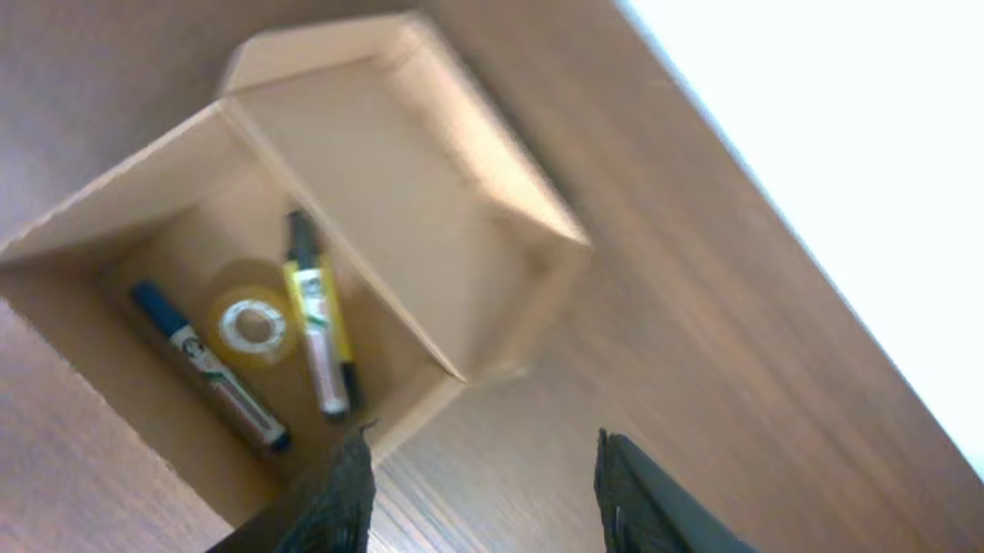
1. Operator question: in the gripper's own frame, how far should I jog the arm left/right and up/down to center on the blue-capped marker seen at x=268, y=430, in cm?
left by 14.6 centimeters; down by 15.9 centimeters
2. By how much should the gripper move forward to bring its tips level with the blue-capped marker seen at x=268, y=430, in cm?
roughly 18.2 centimeters
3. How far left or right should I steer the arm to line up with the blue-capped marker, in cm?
left by 14.6 centimeters
